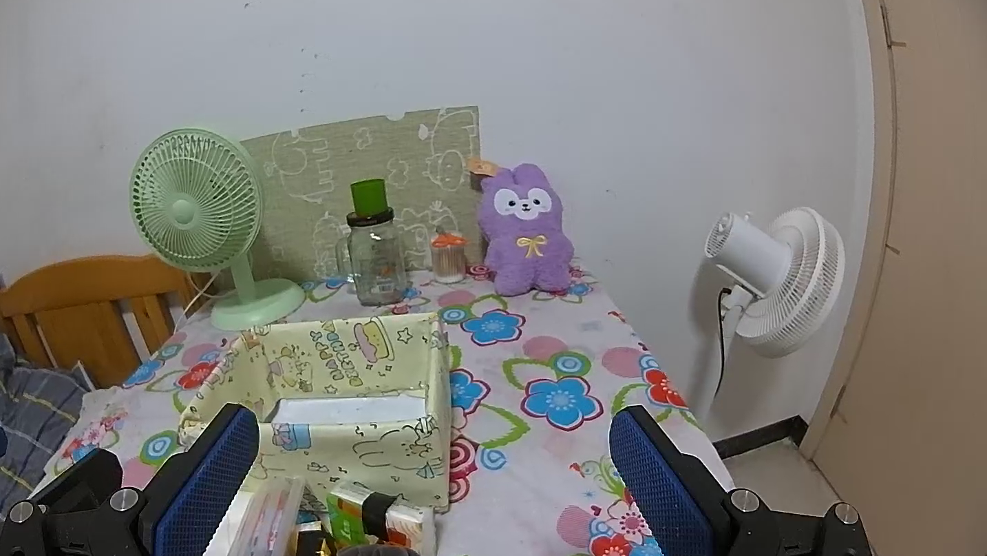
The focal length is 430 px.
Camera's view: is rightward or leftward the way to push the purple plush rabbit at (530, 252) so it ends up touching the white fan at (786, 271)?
rightward

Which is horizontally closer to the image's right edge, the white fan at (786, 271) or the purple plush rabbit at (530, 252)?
the white fan

